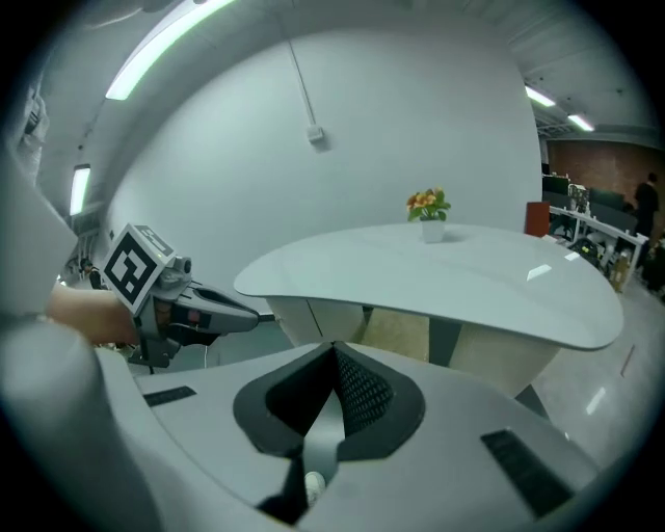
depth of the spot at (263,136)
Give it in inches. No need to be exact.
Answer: 31 in
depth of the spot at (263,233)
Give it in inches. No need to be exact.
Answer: 43 in
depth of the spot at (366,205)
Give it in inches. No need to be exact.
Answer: 37 in
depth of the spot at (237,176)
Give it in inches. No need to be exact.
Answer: 36 in
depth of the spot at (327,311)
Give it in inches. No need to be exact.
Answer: 22 in
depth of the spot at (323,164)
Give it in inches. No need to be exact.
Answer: 34 in
